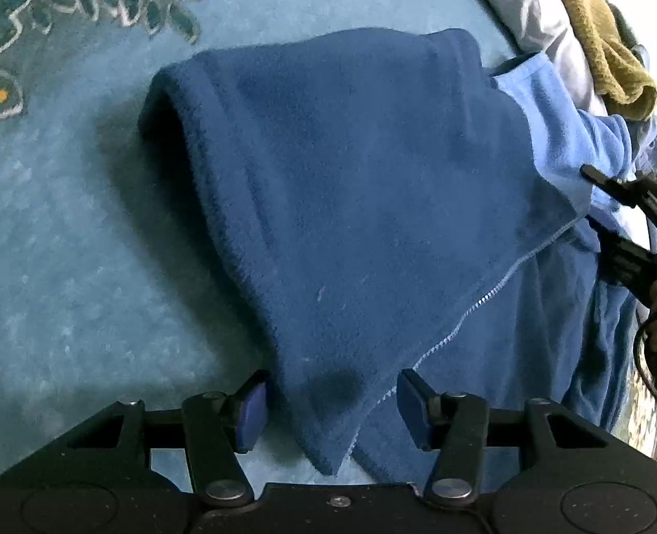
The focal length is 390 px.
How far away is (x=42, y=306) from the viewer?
114 millimetres

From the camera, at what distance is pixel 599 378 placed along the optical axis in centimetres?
31.7

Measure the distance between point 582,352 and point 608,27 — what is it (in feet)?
1.67

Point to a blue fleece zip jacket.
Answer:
(362, 208)

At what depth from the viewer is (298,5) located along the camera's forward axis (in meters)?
0.20

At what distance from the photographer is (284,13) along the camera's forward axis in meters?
0.19

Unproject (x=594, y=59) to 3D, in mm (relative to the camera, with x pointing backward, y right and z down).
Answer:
(-340, 321, -260)

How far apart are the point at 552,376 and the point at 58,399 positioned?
33.8cm

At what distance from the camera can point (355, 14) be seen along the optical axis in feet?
0.74

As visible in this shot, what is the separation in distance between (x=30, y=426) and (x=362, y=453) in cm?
15.5

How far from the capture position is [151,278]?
14.1 centimetres

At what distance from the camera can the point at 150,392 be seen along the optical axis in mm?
134

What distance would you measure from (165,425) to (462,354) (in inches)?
7.52

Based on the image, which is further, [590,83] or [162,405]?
[590,83]

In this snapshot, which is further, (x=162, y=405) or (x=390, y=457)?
(x=390, y=457)

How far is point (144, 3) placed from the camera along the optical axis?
14.4 cm

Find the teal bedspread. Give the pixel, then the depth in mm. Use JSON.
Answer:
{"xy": [51, 260], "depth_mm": 118}

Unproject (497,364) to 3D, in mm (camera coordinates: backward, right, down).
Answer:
(-248, 119, 68)

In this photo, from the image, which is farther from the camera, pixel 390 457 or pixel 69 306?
pixel 390 457
